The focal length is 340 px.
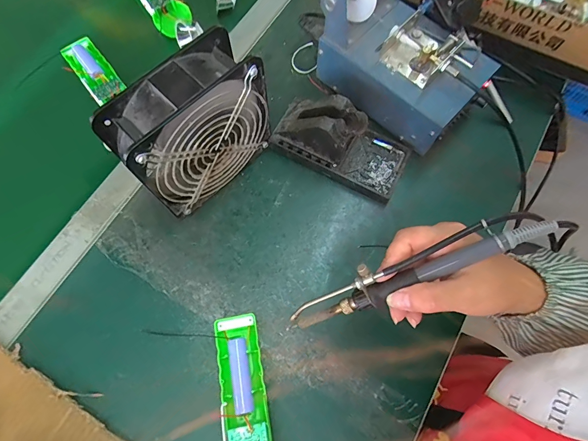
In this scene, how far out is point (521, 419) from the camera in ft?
0.743

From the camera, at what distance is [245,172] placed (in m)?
0.423

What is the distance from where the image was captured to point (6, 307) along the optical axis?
14.61 inches

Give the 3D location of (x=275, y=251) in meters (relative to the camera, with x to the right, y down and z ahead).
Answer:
(-0.021, 0.036, 0.391)

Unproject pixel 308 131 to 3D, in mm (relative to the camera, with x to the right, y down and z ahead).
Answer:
(16, -98, 377)

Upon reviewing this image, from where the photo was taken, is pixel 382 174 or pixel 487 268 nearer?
pixel 487 268

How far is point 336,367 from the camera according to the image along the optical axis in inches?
13.83

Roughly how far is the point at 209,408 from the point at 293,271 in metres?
0.160

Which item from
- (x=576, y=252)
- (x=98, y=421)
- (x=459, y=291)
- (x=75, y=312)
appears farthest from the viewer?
(x=576, y=252)

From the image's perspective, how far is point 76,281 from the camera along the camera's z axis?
0.380 metres

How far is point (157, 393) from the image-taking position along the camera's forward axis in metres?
0.347

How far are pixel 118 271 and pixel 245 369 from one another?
181 millimetres

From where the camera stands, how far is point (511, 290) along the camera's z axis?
24.7cm

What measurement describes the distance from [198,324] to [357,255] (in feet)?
0.620

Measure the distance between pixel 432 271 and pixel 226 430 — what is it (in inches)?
9.11

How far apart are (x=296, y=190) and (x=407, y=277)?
0.198 meters

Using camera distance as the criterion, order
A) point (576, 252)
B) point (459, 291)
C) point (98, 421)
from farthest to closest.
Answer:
point (576, 252) > point (98, 421) > point (459, 291)

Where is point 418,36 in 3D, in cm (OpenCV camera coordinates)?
(14.2, -20.9, 39.1)

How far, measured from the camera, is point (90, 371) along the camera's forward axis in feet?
1.154

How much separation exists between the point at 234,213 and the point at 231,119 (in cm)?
11.8

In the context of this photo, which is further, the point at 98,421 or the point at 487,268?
the point at 98,421

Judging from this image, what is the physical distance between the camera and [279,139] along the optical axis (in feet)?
1.369

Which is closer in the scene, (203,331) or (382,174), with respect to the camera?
(203,331)
